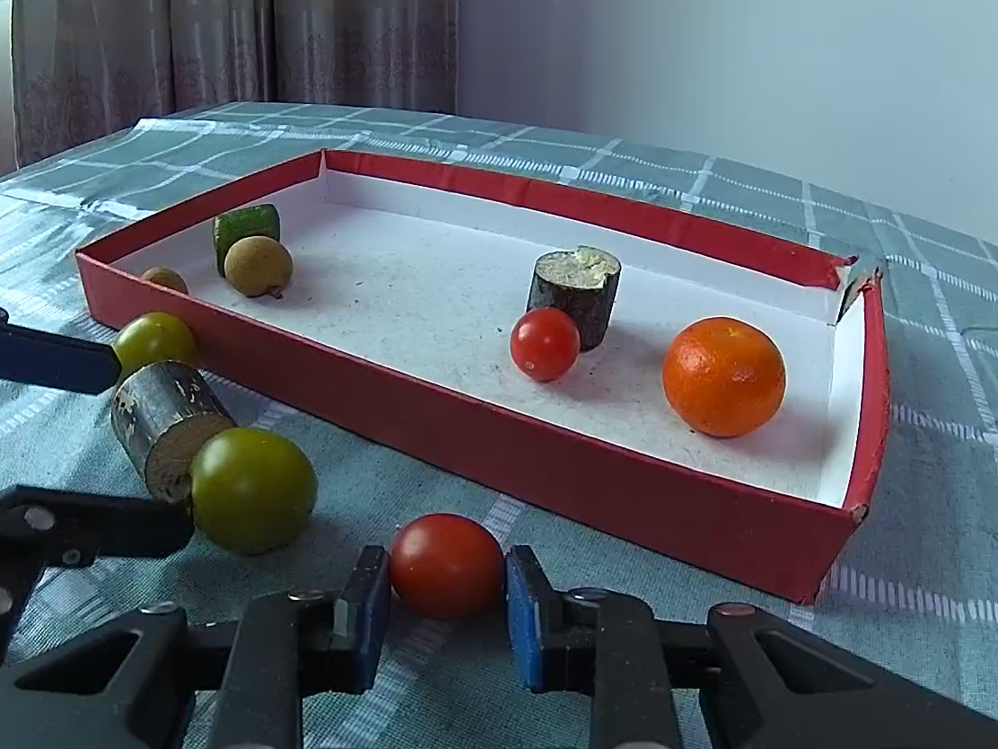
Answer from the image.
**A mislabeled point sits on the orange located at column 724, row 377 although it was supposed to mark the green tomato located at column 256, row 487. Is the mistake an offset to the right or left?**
Right

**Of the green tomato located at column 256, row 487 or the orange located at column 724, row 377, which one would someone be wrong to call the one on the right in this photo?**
The green tomato

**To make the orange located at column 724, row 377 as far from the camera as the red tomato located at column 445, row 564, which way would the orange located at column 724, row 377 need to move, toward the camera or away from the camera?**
Toward the camera

